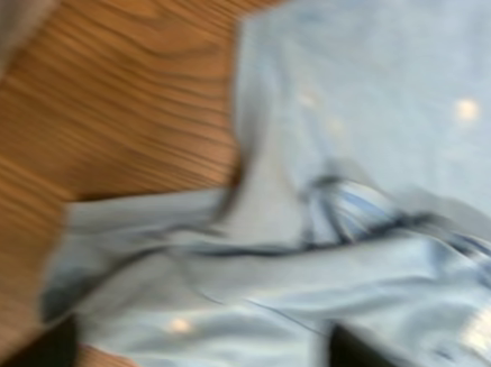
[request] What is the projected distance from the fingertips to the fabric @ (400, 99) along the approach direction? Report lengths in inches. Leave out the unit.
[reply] 6.8
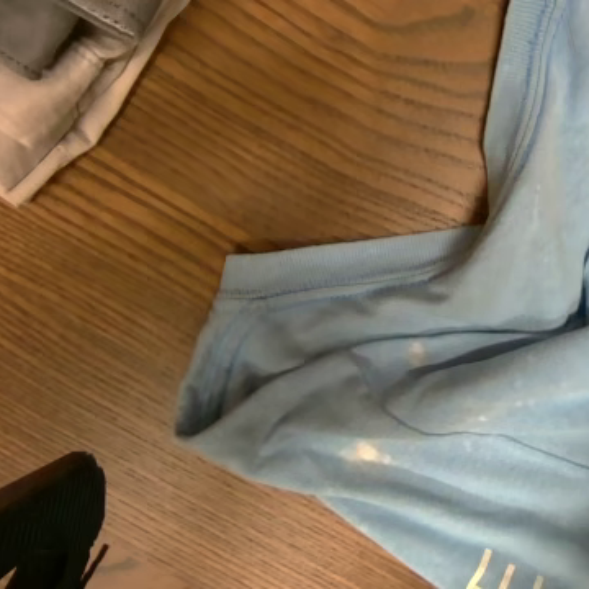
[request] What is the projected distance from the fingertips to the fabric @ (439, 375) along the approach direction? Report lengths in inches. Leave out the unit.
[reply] 4.7
